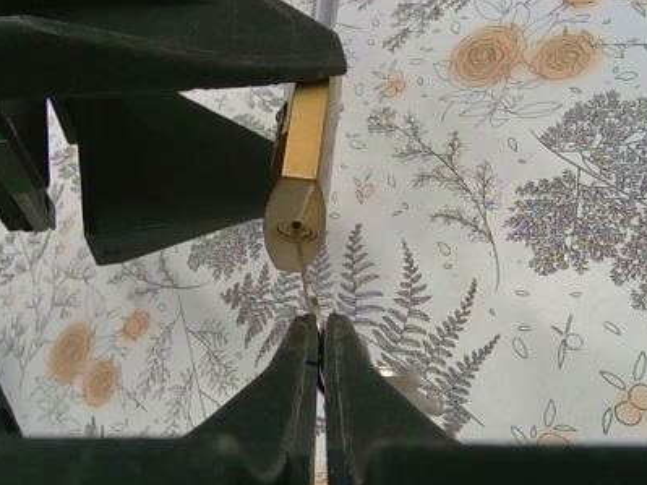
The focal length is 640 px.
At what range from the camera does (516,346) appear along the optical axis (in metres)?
0.256

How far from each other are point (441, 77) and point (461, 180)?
6.8 centimetres

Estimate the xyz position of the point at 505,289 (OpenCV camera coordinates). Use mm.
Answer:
(77, 20, 270)

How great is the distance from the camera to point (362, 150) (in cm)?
34.6

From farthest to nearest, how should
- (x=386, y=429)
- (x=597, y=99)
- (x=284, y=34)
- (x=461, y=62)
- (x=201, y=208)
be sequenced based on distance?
(x=461, y=62)
(x=597, y=99)
(x=201, y=208)
(x=284, y=34)
(x=386, y=429)

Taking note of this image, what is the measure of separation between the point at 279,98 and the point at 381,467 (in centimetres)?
38.1

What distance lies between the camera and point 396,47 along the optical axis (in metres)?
0.367

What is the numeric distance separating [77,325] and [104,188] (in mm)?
233

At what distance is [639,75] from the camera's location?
27.9 cm

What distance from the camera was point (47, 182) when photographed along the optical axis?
17.7 cm

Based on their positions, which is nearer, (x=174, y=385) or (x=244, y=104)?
(x=174, y=385)

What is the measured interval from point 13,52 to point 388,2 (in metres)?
0.298

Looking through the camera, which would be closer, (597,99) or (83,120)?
(83,120)

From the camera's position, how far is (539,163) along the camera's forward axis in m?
0.287

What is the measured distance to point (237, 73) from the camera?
14.8 cm

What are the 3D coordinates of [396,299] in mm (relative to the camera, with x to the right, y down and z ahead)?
(34, 26, 295)

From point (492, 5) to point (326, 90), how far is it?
0.740ft

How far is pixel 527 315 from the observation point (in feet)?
0.852

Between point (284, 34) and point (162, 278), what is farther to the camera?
point (162, 278)

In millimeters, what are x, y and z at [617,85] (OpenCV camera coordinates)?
(131, -70, 283)

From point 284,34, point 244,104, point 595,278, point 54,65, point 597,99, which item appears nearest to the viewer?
point 54,65

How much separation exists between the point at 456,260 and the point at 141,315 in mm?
196

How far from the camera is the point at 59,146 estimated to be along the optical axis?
520 mm
